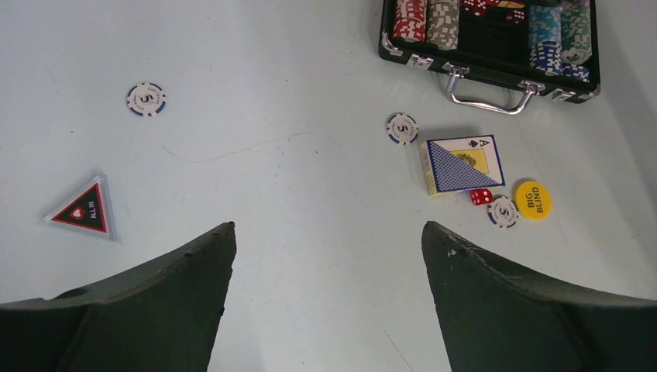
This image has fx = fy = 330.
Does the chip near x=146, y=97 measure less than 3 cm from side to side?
no
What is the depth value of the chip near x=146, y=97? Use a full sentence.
Relative to the camera, the chip near x=146, y=97 sits at a depth of 37.1 cm.
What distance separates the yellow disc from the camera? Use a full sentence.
The camera sees the yellow disc at a depth of 41.8 cm.
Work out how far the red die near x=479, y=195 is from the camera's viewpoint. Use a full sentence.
The camera is separated from the red die near x=479, y=195 by 40.5 cm.
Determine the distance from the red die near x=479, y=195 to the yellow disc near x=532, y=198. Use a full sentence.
The straight-line distance between the red die near x=479, y=195 and the yellow disc near x=532, y=198 is 7.4 cm.
